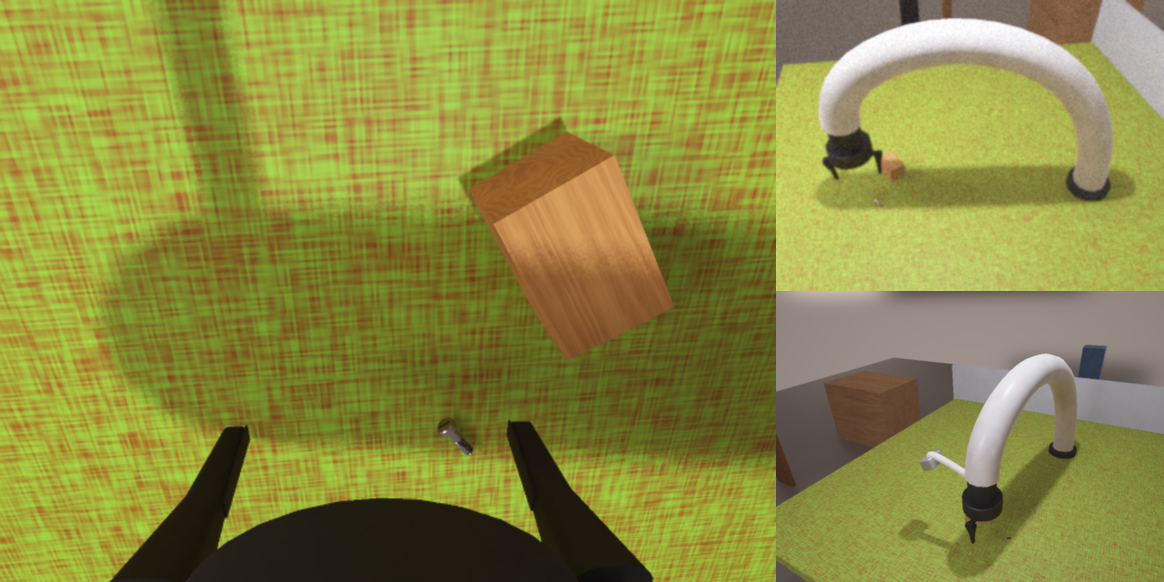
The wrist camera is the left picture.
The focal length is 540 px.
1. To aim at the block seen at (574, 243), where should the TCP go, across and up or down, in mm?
right: 55, then up: 53
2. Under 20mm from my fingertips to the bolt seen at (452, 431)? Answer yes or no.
No.
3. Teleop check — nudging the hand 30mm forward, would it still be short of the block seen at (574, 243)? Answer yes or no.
No.
